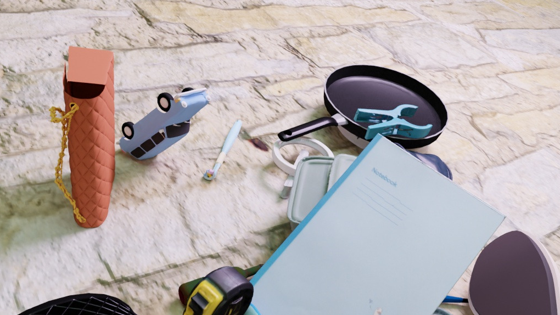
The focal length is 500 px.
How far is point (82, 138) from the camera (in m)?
0.533
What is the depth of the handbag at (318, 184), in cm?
64.6
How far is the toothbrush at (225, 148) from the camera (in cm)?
75.5
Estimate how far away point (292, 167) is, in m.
0.739
